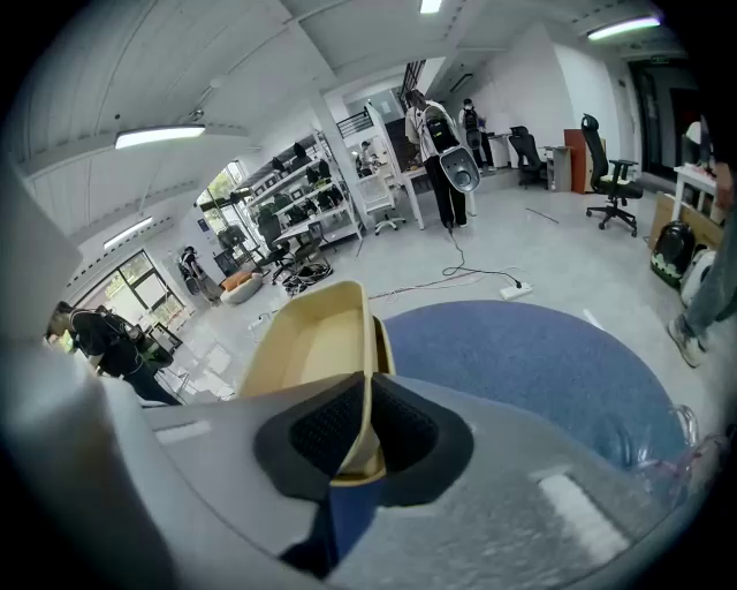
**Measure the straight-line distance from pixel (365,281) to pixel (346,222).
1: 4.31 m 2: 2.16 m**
2

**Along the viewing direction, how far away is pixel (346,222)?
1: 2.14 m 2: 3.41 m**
2

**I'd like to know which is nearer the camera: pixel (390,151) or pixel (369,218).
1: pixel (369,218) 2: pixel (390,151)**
1

